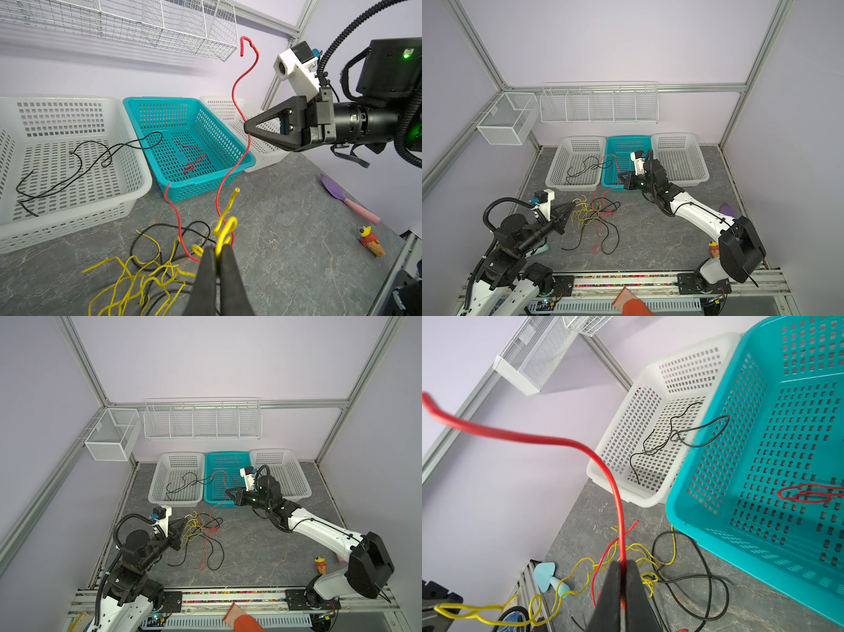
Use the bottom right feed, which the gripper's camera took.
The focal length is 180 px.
In this image, the surface at (745, 507) is behind the surface at (784, 604) by roughly 0.071 m.
The 3D distance between the surface at (432, 573) and the surface at (608, 381) comes to 0.785 m.
The distance between the lens and the surface at (641, 428) is 0.528 m.
Depth comparison of the surface at (725, 348) and the surface at (432, 573): the farther is the surface at (432, 573).
The range from the camera to the surface at (608, 381) is 0.701 m.
The range from the camera to the surface at (756, 417) is 0.340 m.
The straight-line distance between the surface at (745, 507) and the surface at (756, 417) is 0.155 m.
